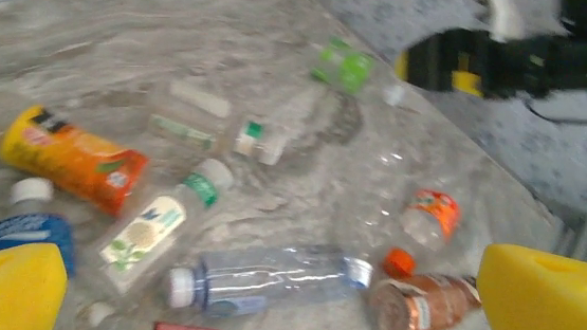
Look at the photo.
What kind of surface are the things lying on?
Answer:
A grey, streaky surface that looks like marble or stone
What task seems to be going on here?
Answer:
Probably picking up or sorting bottles and packaging
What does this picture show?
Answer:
A blurry view of plastic bottles, an orange packet and other containers scattered on a grey surface, with yellow gripper tips at the bottom edges and a black and yellow device at the upper right.
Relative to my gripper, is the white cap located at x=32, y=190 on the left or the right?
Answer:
left
